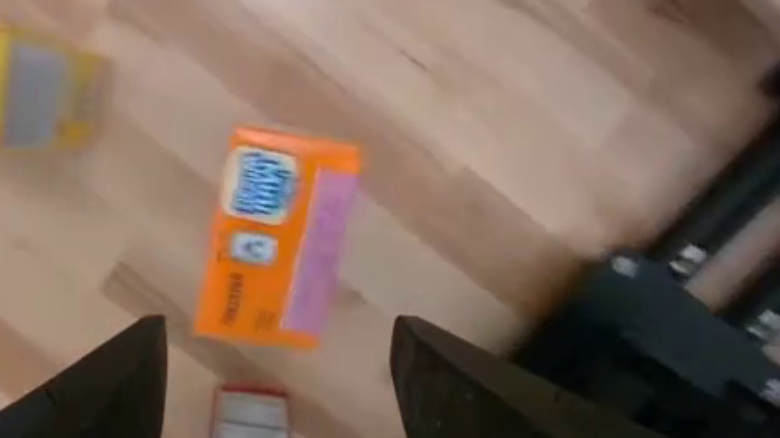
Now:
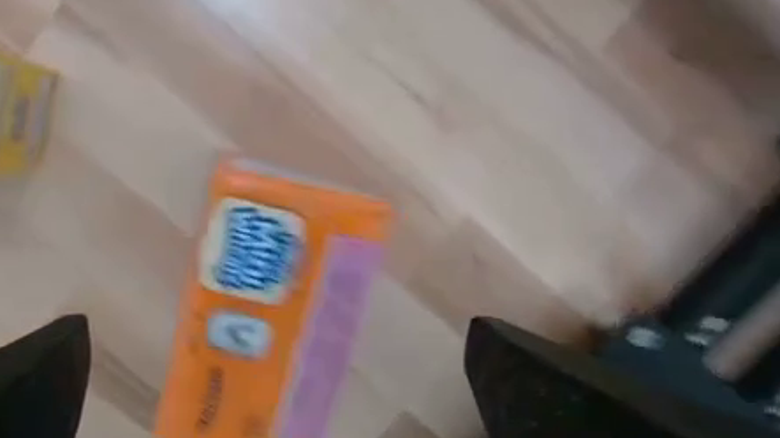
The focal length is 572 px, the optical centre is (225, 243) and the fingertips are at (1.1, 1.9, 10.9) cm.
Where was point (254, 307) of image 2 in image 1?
[262, 227]
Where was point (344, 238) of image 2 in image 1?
[330, 173]
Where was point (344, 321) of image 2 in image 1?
[332, 235]
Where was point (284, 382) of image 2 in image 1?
[289, 284]
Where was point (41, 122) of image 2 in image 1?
[97, 100]
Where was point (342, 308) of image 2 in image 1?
[330, 226]
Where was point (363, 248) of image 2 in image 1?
[345, 180]
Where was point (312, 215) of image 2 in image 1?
[304, 156]
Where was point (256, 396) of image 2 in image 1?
[267, 295]
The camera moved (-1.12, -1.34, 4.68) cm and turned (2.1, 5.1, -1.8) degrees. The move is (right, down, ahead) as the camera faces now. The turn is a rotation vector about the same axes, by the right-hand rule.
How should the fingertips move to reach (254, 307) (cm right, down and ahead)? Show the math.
Same point in image 1: (262, 227)
Lens distortion: small
With the camera's turn undone = (262, 227) rotated by (-2.1, -5.1, 1.8) degrees = (211, 248)
Disparity in y = 248 - 307 = -59 px
Pixels from centre = 248 - 243 = 5 px
Depth = (focal length * move down - pixels from centre * move ahead) / disparity = (572 * (-1.34) - 5 * 4.68) / (-59) = (-766.48 - 23.4) / (-59) = -789.88 / (-59) = 13.4 cm
Right of the camera = (x - centre x) * depth / focal length = (254 - 225) * 13.4 / 572 = 0.7 cm
Down from the camera = (y - centre y) * depth / focal length = (307 - 243) * 13.4 / 572 = 1.5 cm
Offset = (right, down, depth) - fingertips = (0.7, 1.5, 13.4) - (1.1, 1.9, 10.9) = (-0.4, -0.4, 2.5) cm
Between the fingers? no
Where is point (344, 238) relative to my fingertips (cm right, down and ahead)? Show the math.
Same point in image 1: (330, 173)
Lens distortion: small
With the camera's turn undone = (330, 173) rotated by (-2.1, -5.1, 1.8) degrees = (280, 197)
Disparity in x = 280 - 344 = -64 px
Pixels from centre = 280 - 225 = 55 px
Depth = (focal length * move right - pixels from centre * move ahead) / disparity = (572 * (-1.12) - 55 * 4.68) / (-64) = (-640.64 - 257.4) / (-64) = -898.04 / (-64) = 14.0 cm
Right of the camera = (x - centre x) * depth / focal length = (344 - 225) * 14.0 / 572 = 2.9 cm
Down from the camera = (y - centre y) * depth / focal length = (238 - 243) * 14.0 / 572 = -0.1 cm
Offset = (right, down, depth) - fingertips = (2.9, -0.1, 14.0) - (1.1, 1.9, 10.9) = (1.8, -2.0, 3.1) cm
Between the fingers? no
